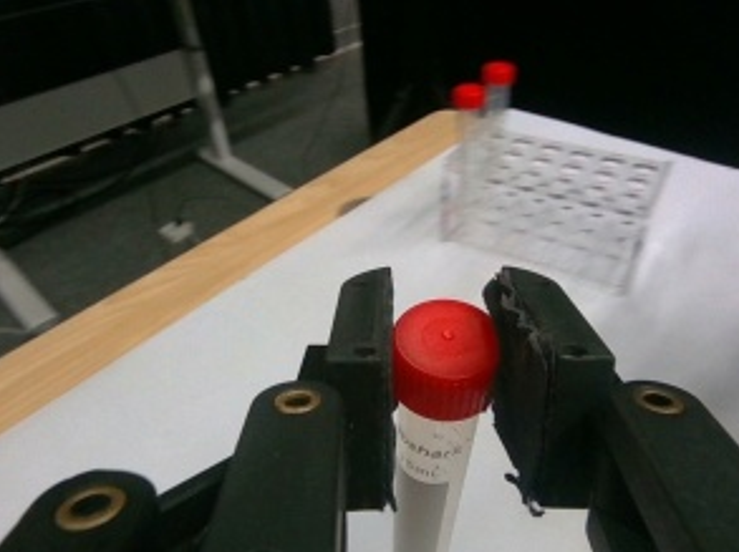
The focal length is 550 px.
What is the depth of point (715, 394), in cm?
33.6
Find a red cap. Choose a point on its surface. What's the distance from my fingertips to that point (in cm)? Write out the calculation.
Where the fingertips would meet: pixel (440, 335), depth ≈ 11.4 cm
Red cap: pixel (447, 354), depth ≈ 9.3 cm
Forward = object depth - fingertip depth = 9.3 - 11.4 = -2.1 cm
Right of the fingertips ≈ 0.0 cm
Down from the fingertips ≈ 0.2 cm
Total distance = sqrt(forward^2 + right^2 + down^2) = sqrt((-2.1)^2 + 0.0^2 + 0.2^2) = 2.1 cm
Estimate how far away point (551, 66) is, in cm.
117.1
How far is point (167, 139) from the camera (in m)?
2.06
